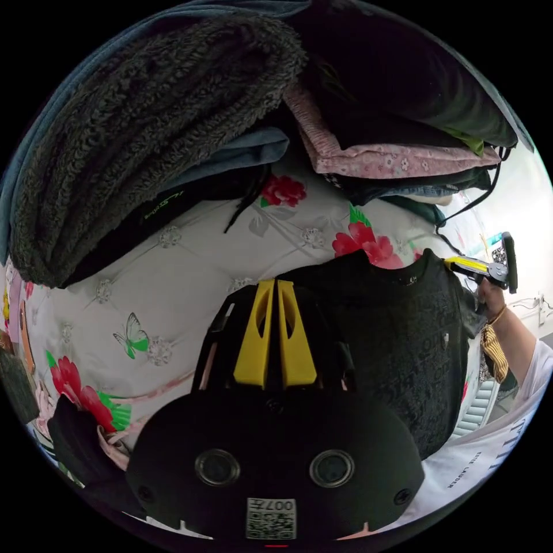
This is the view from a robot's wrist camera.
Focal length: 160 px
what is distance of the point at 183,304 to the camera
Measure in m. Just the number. 0.146
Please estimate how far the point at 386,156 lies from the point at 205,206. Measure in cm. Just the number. 20.9
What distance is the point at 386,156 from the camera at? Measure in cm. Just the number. 10.6
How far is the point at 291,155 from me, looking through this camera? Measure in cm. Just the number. 24.3
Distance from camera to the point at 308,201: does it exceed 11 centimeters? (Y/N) Y
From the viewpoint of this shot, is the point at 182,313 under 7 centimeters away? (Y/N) N
